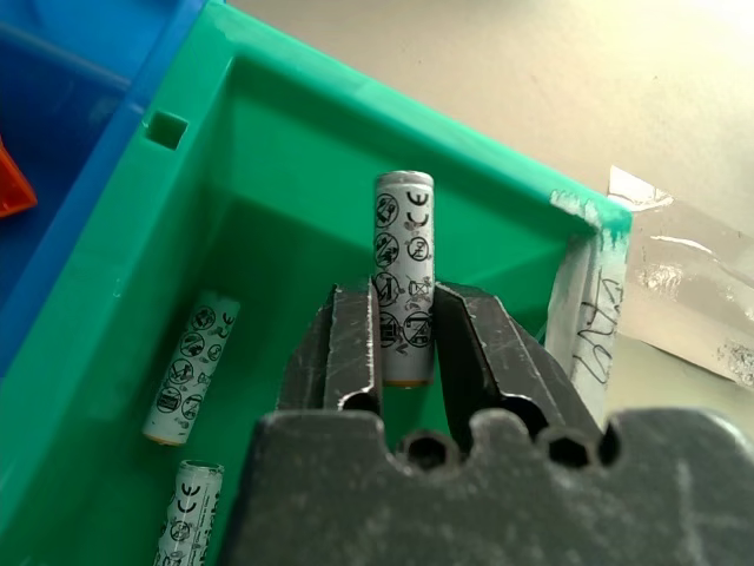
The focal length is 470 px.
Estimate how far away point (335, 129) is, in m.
0.116
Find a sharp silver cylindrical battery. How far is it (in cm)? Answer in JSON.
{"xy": [194, 360], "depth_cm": 15.4}
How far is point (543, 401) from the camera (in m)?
0.063
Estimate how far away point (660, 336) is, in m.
0.215
